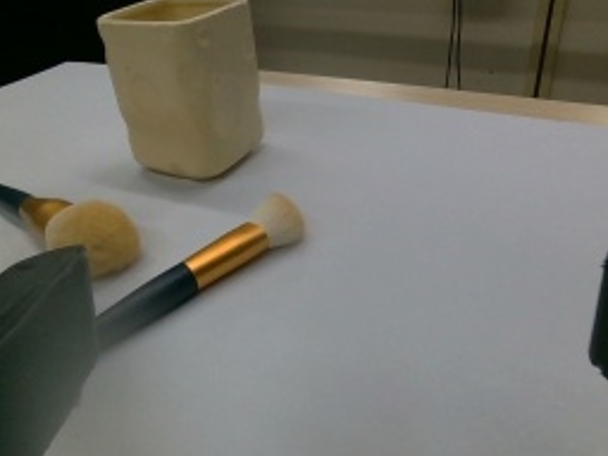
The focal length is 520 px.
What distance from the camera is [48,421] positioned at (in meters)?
0.075

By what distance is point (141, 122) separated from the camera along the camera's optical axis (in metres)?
0.349

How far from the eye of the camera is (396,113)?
0.438 meters

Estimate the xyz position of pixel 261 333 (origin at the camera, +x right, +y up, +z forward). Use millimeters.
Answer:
(-20, -48, 235)

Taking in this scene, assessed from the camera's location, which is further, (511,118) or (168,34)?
(511,118)

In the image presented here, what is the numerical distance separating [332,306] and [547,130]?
24.6 centimetres

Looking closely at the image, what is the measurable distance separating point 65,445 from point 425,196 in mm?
233

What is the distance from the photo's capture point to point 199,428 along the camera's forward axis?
196 mm

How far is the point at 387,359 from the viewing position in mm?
217

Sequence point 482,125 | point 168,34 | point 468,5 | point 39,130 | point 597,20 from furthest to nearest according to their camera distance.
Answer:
point 468,5 → point 597,20 → point 39,130 → point 482,125 → point 168,34

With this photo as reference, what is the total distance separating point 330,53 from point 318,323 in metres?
1.502

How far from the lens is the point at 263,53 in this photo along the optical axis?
68.21 inches

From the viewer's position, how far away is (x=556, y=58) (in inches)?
53.37

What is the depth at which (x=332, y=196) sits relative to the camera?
33.2cm

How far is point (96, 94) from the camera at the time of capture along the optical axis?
0.544m

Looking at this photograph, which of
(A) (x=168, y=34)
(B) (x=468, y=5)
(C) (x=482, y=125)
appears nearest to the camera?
(A) (x=168, y=34)

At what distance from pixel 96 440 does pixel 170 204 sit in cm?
17.4

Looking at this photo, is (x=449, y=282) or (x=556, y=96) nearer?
(x=449, y=282)

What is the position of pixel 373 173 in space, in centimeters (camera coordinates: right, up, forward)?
(4.7, 3.7, 35.4)

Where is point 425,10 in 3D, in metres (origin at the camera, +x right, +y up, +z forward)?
(0.332, 0.593, 1.417)

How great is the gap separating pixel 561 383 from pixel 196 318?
158 mm

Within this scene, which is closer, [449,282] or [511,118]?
[449,282]

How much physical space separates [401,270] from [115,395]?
145 millimetres
